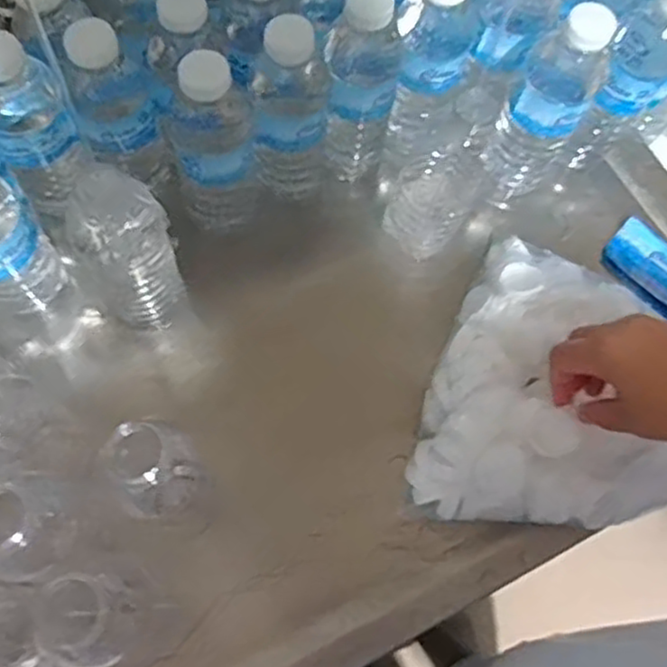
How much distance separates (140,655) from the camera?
0.466 meters

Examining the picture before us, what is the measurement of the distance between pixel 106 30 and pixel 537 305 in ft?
1.130

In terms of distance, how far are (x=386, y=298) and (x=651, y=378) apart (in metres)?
0.266

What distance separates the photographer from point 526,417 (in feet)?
1.617

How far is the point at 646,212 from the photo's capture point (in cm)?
61.7

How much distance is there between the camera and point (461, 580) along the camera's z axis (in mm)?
506

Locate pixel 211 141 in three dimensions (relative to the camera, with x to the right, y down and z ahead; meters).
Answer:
(-0.082, -0.130, 0.480)

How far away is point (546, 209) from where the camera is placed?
23.99 inches

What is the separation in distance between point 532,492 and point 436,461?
2.55 inches

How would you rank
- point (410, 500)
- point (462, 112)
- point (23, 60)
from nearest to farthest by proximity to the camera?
1. point (23, 60)
2. point (410, 500)
3. point (462, 112)

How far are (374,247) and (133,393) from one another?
24.3 centimetres

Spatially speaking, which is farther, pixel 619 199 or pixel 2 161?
pixel 619 199

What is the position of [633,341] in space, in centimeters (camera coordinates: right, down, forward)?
(17.5, 0.4, 43.1)

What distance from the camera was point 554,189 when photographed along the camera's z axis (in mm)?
638

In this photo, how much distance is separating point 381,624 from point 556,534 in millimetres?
136

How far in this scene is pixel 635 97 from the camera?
0.533 meters

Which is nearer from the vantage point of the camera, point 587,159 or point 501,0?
point 501,0

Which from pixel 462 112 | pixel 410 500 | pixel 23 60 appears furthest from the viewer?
pixel 462 112

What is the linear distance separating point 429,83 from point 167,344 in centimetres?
27.8

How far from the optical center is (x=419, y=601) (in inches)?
19.81

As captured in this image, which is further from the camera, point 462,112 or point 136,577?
point 462,112

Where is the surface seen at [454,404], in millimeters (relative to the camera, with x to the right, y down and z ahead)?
(82, 48, 497)

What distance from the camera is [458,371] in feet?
1.655
